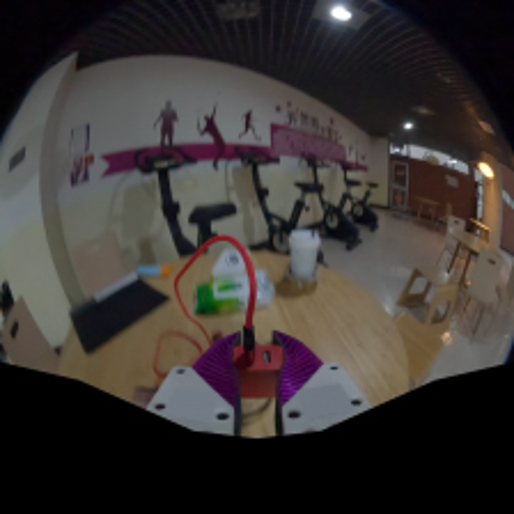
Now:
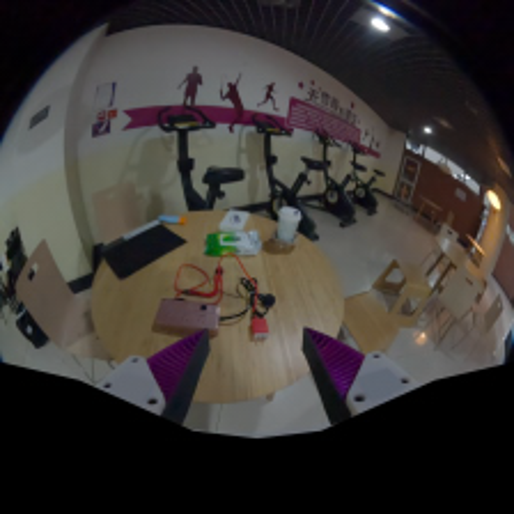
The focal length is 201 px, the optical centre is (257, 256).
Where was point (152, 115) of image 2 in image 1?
[130, 158]
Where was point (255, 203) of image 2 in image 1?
[254, 243]
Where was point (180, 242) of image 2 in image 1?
[161, 299]
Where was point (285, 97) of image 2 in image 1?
[265, 124]
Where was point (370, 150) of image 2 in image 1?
[357, 165]
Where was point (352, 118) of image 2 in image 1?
[334, 135]
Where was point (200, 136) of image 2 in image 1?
[184, 177]
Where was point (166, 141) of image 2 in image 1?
[148, 186]
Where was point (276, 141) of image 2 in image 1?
[264, 171]
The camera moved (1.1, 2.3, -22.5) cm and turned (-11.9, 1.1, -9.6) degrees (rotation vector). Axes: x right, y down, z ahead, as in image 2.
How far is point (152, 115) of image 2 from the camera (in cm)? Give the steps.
In image 1: (130, 158)
Lens distortion: too large to triangulate
Estimated depth: about 139.4 cm
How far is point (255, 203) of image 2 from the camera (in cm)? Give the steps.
In image 1: (254, 243)
Lens distortion: small
With the camera's turn undone = (254, 243) rotated by (11.9, -1.1, 9.6) degrees = (256, 199)
Disparity in y = 199 - 203 = -4 px, too small to triangulate
Estimated depth: about 299.0 cm
